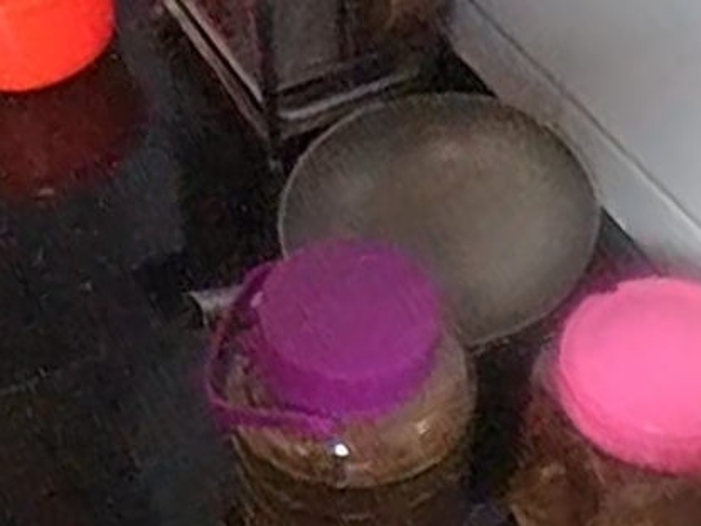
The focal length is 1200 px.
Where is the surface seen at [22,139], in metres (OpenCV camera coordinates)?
(-0.334, -0.128, 1.210)

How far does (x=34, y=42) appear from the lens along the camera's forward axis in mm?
1061

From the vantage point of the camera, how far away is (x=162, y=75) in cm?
116.4

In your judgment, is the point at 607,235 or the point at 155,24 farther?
the point at 155,24

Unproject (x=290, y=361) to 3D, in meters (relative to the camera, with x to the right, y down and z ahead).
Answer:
(-0.031, 0.052, 0.633)

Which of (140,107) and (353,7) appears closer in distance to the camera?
(353,7)

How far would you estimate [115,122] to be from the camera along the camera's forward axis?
1251mm

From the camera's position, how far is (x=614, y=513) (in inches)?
26.84

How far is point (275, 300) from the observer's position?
0.645 meters

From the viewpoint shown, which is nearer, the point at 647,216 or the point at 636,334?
the point at 636,334

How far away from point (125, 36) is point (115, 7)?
0.043m

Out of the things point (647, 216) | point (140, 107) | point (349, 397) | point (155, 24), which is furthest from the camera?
point (140, 107)

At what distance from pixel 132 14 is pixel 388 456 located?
2.031 feet

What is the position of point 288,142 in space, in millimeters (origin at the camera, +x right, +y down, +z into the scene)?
(-51, -98, 991)

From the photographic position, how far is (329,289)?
2.083 ft

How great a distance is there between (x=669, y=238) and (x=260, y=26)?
344 mm

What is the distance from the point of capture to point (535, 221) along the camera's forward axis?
2.863 ft

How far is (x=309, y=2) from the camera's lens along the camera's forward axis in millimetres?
915

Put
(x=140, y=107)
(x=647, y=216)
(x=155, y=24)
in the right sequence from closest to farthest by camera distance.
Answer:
(x=647, y=216) → (x=155, y=24) → (x=140, y=107)

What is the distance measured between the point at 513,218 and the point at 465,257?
43 mm

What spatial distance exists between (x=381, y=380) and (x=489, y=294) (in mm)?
261

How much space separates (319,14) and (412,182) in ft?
0.535

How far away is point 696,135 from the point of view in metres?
0.813
